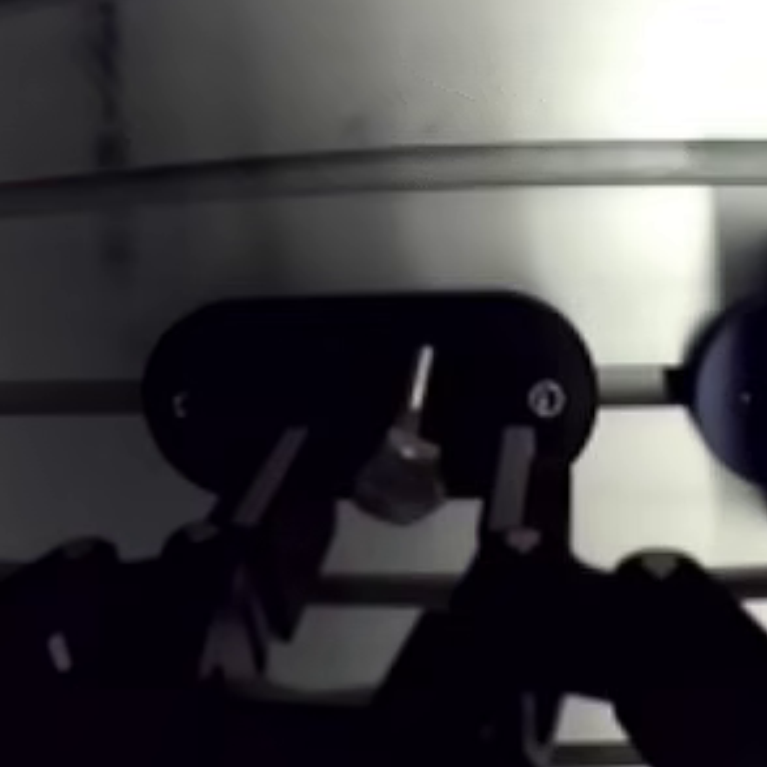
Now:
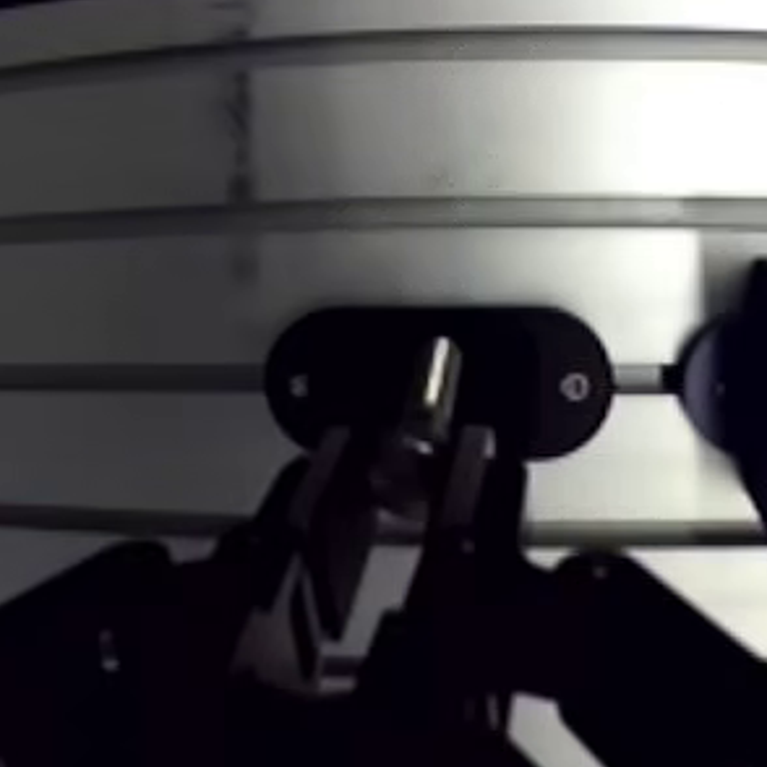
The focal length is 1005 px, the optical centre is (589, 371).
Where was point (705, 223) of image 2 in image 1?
[720, 176]
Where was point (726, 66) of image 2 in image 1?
out of view
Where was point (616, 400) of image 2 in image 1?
[603, 415]
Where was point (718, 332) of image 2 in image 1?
[741, 322]
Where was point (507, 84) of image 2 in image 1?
out of view
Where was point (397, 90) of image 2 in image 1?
[305, 11]
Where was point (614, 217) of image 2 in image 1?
[597, 172]
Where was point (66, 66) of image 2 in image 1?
out of view
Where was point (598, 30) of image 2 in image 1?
out of view
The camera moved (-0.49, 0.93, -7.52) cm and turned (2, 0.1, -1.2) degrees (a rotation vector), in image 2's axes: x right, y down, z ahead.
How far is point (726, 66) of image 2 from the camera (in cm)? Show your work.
In image 1: out of view, so can't triangulate
Depth by eye ≈ 28.2 cm
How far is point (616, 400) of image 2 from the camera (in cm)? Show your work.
In image 1: (603, 415)
Lens distortion: small
Corrected for the turn = (603, 415) rotated by (-2, -0.1, 1.2) degrees = (600, 450)
Disparity in y = 450 - 400 = 50 px
Pixels from centre = 450 - 371 = 79 px
Depth = (focal length · move down - pixels from centre · move ahead) / disparity = (1005 · 0.93 - 79 · (-7.52)) / 50 = (934.65 - (-594.08)) / 50 = 1528.73 / 50 = 30.6 cm
